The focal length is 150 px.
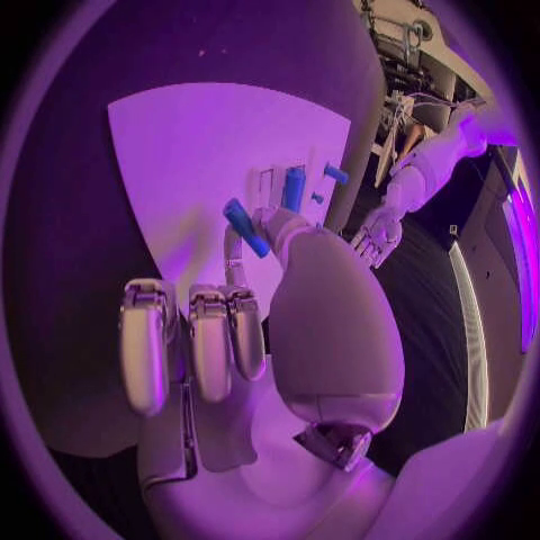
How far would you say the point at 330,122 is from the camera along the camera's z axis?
20.2 centimetres

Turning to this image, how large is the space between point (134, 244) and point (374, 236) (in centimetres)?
48.9

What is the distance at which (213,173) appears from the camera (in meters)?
0.119

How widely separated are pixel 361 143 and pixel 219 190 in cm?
50.6

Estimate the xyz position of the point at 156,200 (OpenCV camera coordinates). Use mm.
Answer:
(-83, -42, 93)

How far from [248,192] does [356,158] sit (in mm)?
441

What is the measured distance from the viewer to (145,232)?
95mm

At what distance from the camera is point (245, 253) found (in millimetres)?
207

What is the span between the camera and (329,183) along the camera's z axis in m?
0.310

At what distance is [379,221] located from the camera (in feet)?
1.167

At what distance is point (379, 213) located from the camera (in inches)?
14.23

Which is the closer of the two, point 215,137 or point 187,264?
point 215,137

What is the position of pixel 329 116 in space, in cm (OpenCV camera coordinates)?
(10.4, -20.6, 19.3)

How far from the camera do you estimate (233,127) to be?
10.9cm

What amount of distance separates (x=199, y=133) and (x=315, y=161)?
198 mm

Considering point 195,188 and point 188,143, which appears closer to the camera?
point 188,143

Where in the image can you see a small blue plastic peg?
(245, 228)

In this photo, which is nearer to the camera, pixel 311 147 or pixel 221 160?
pixel 221 160
